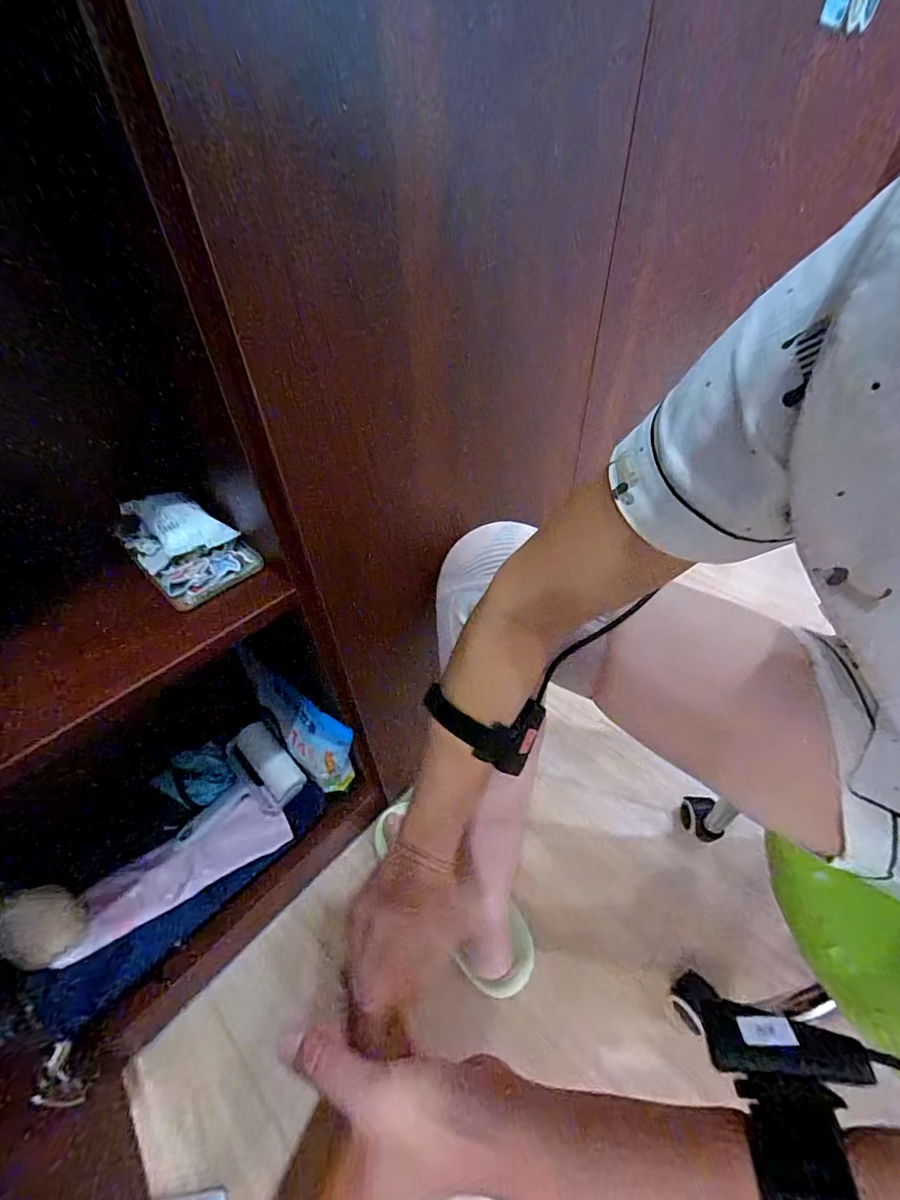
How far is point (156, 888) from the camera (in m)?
0.54
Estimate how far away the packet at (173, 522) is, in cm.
39.4
